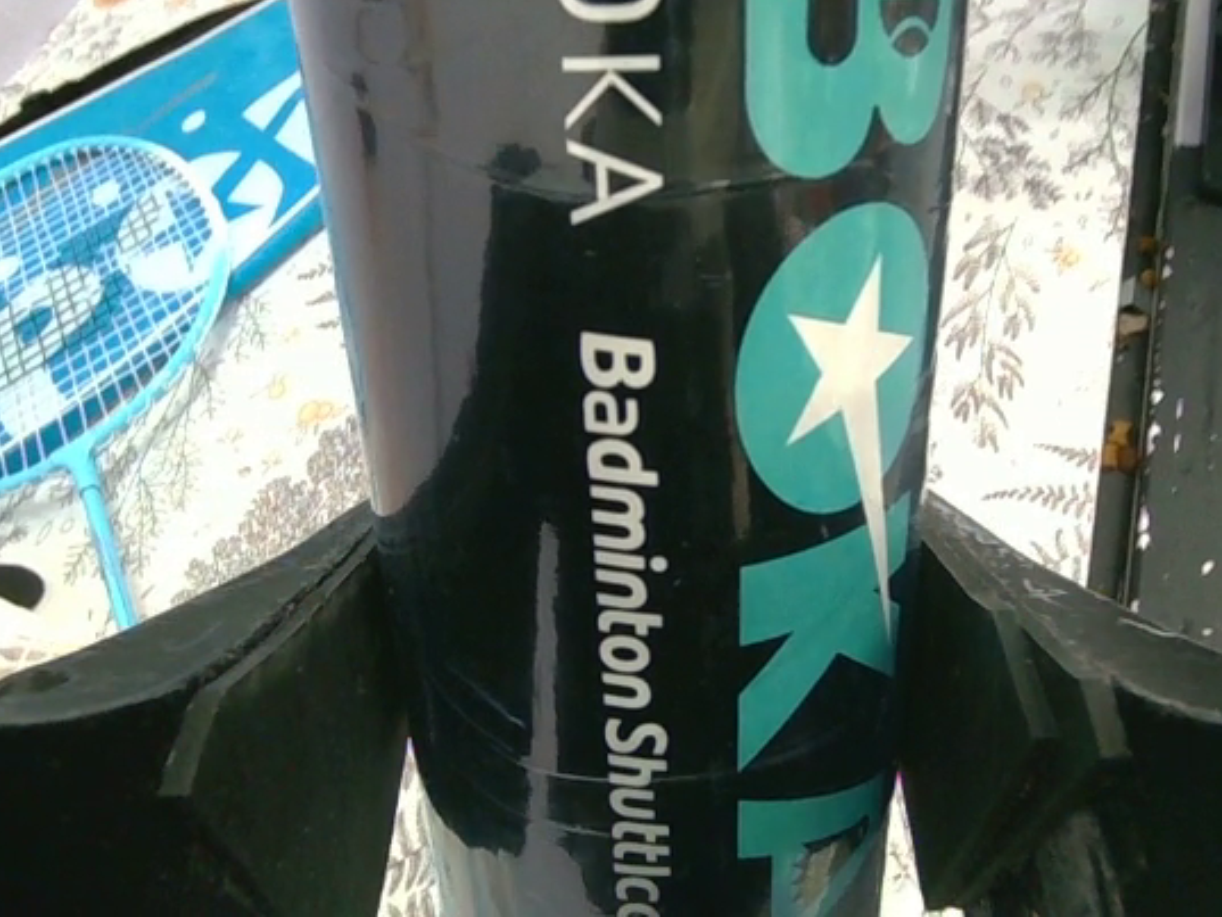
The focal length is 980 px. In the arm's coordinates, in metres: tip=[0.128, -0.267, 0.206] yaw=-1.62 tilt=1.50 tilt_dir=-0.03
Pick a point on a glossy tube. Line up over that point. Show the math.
Glossy tube: at (626, 17)
Going straight down, the gripper lands at: (668, 504)
Offset right in the picture ~ 0.020 m (as if seen from straight overhead; perspective puts the point's pixel left of the landing spot)
Offset up in the picture ~ -0.013 m (as if seen from straight overhead; perspective puts the point's pixel above the landing spot)
Picture right, in the arm's axes = (cos(yaw), sin(yaw)) = (cos(-1.62), sin(-1.62)) = (-0.049, -0.999)
Picture up, in the arm's axes = (-sin(yaw), cos(yaw)) = (0.999, -0.049)
Move = offset right * picture right + offset up * picture up = 0.020 * (-0.049, -0.999) + (-0.013) * (0.999, -0.049) = (-0.014, -0.019) m
Goal = tip + move = (0.128, -0.267) + (-0.014, -0.019) = (0.114, -0.286) m
Length of the move = sqrt((-0.014)**2 + (-0.019)**2) = 0.024 m
Lined up already (within 0.02 m)? 0.024 >= 0.02, so no
